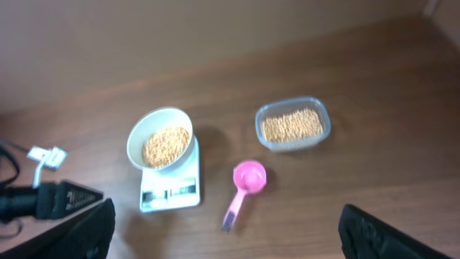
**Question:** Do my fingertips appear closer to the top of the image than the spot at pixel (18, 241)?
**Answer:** yes

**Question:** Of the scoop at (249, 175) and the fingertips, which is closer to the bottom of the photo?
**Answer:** the fingertips

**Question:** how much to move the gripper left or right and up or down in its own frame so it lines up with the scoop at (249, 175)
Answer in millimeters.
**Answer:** right by 49 and down by 247

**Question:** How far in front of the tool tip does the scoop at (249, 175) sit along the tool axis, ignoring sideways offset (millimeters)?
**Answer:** 372

